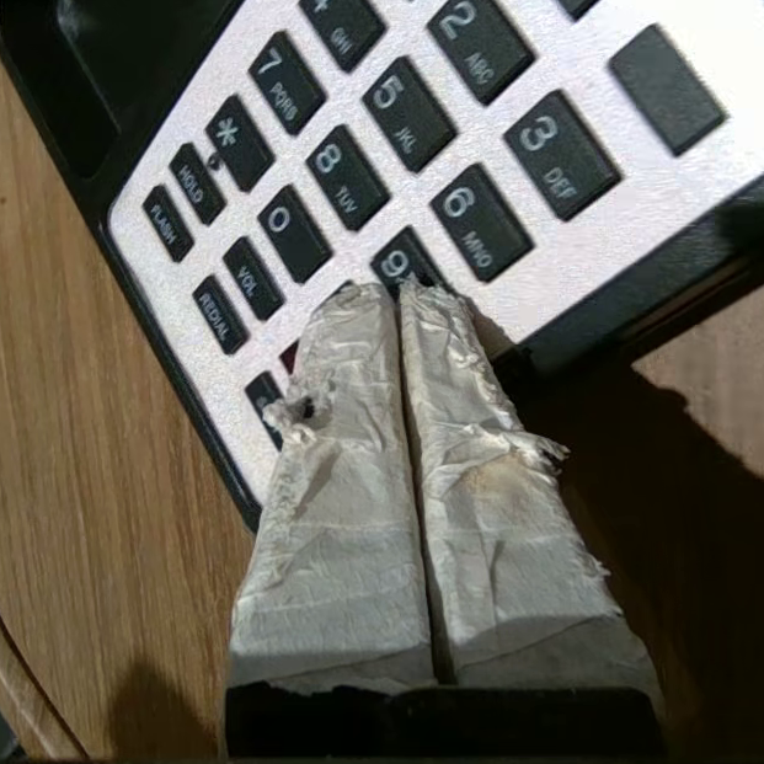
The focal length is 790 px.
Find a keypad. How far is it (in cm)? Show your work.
Location: (340, 167)
Opposite edges: (322, 140), (371, 217)
Span in pixels = sqrt((371 - 322)**2 + (217 - 140)**2) = 91 px
Physical span ~ 1.5 cm
Distance from the camera = focal length * physical span / span in pixels = 790 * 1.5 / 91 = 13.0 cm
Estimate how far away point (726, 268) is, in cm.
9.8
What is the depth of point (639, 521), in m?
0.154
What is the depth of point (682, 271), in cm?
9.9
